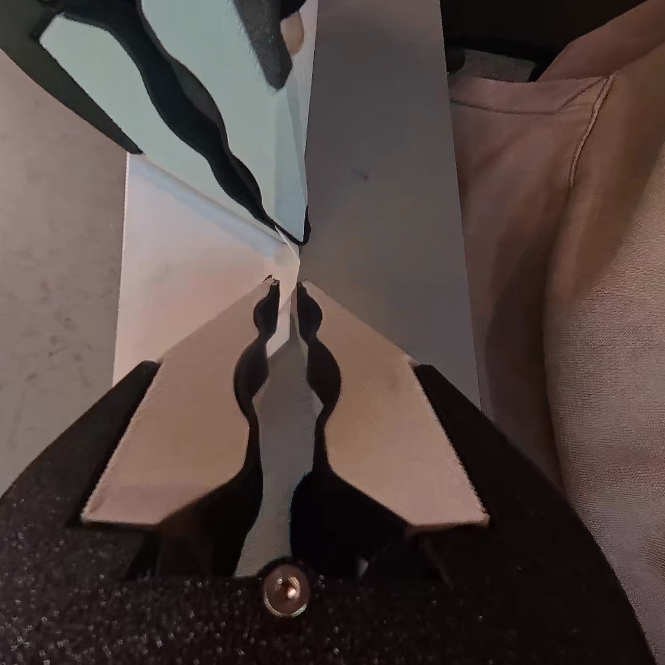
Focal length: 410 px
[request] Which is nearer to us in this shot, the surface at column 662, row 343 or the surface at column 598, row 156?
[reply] Between the surface at column 662, row 343 and the surface at column 598, row 156, the lens is nearest to the surface at column 662, row 343.
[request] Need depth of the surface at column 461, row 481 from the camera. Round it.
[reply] The depth of the surface at column 461, row 481 is 7 centimeters.
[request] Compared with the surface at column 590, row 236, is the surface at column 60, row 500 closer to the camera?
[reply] yes
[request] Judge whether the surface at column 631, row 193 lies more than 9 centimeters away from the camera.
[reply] yes
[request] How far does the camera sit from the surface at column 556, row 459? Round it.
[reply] From where the picture was taken, the surface at column 556, row 459 is about 20 centimeters away.
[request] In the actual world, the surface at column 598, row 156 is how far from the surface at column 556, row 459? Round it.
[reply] The direct distance between the surface at column 598, row 156 and the surface at column 556, row 459 works out to 15 centimeters.
